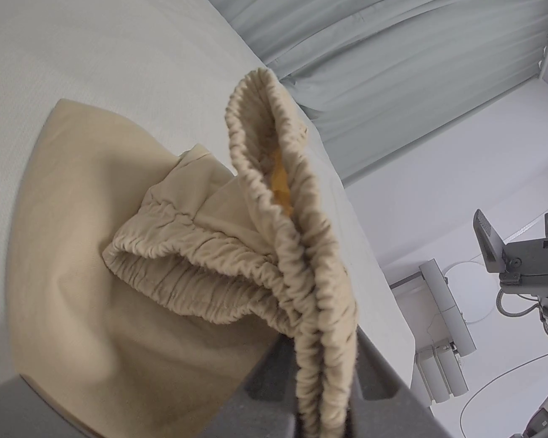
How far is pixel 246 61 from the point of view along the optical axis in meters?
0.643

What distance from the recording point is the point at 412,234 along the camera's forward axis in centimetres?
167.9

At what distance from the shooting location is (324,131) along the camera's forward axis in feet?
4.803

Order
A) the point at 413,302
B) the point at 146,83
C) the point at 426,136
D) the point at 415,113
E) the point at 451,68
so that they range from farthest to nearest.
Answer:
the point at 413,302
the point at 426,136
the point at 415,113
the point at 451,68
the point at 146,83

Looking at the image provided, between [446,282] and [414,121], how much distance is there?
171.8cm

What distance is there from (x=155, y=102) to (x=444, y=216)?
2.074 meters

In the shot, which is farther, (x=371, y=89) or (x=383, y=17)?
(x=371, y=89)

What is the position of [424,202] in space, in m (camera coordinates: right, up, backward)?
(1.316, 0.132, -1.629)

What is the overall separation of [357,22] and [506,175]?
1.786 m

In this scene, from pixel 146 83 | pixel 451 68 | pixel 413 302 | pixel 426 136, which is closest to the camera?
pixel 146 83

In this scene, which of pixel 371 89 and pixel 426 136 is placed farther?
pixel 426 136

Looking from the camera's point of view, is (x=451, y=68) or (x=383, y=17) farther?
(x=451, y=68)

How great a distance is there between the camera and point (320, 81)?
43.58 inches

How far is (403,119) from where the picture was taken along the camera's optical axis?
1431mm

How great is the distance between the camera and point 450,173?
4.940 ft

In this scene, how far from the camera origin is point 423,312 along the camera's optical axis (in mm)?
1943

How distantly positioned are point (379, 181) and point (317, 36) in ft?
4.604

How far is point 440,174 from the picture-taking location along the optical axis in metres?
1.560

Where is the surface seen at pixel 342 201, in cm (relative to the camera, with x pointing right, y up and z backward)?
(28.5, 7.2, -87.8)

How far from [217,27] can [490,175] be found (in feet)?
7.251

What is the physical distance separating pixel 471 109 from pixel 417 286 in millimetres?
1942

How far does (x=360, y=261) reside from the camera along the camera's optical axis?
0.591 m

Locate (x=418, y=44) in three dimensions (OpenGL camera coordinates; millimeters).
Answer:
(821, 1059, -882)
